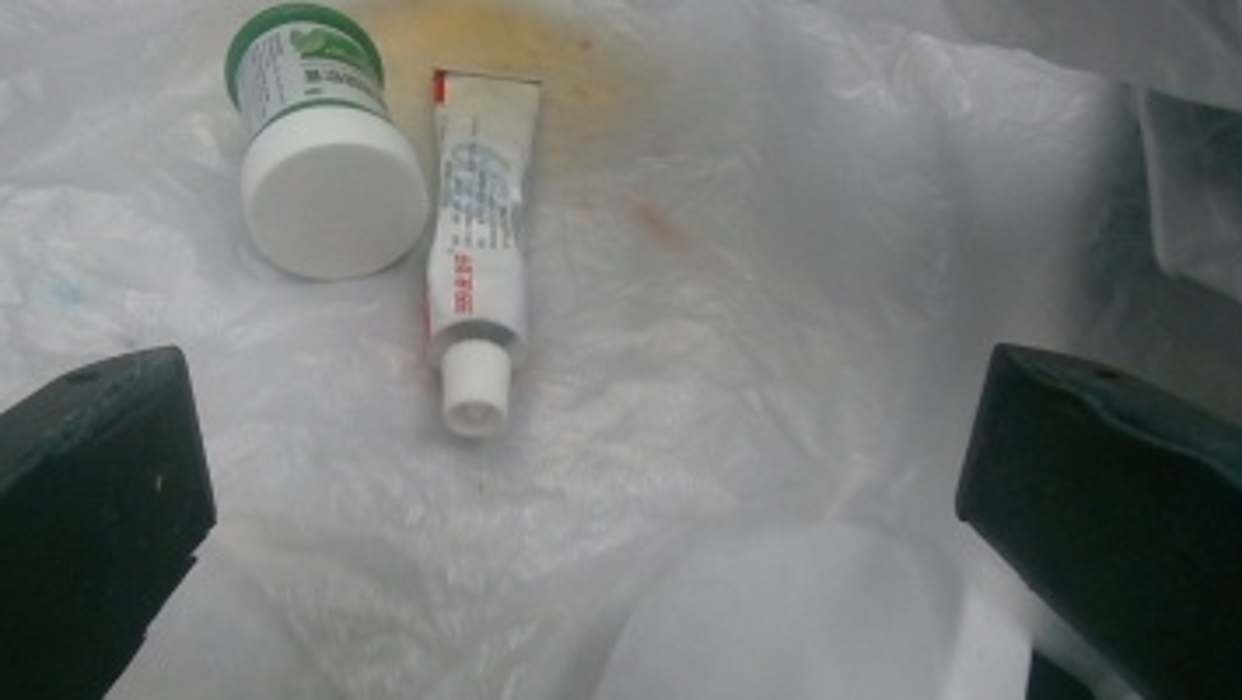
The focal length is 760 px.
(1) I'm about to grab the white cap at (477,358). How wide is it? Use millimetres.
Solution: 14 millimetres
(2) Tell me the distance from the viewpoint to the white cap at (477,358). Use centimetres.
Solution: 16.7 centimetres
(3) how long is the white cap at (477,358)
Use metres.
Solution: 0.021 metres
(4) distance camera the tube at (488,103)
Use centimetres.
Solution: 22.6 centimetres
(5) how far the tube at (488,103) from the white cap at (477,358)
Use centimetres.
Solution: 10.1 centimetres
